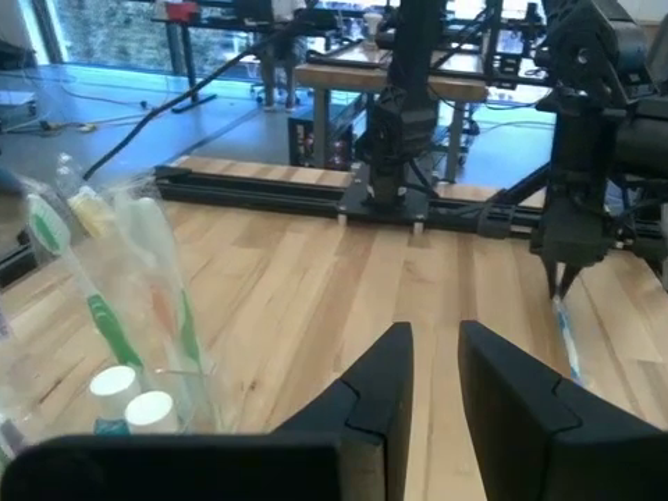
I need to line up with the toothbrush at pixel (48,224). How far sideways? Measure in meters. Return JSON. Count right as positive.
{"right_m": -0.190}
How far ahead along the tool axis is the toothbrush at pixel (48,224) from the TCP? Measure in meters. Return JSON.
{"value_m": 0.123}
